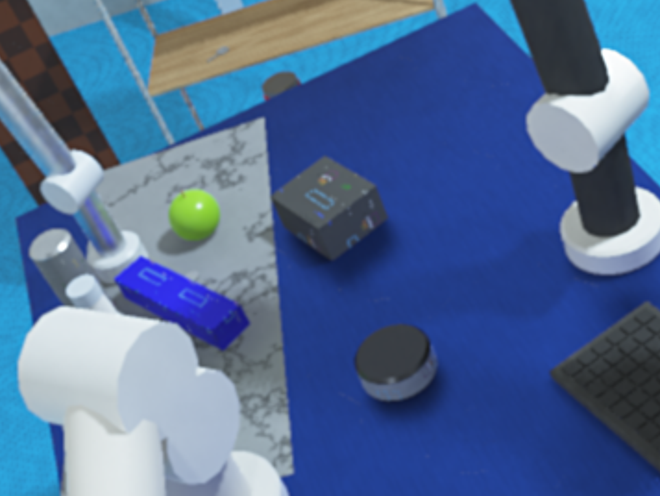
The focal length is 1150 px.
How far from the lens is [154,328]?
3.146ft

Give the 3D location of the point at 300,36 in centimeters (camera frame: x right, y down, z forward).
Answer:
(-5.8, -41.9, 230.3)

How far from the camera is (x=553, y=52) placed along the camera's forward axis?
3.609 feet

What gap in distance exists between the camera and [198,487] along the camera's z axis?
1068 mm

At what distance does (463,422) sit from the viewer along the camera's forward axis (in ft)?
3.811

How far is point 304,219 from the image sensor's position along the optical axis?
1.404m

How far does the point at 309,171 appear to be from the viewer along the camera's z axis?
1473 mm

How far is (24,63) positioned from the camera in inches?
99.23

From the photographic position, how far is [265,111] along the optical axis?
171.6cm

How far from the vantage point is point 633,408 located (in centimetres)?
108.5

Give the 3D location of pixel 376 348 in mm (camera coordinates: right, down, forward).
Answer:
(49, 108, 1229)

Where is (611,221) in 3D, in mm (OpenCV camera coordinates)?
(299, -29, 1220)
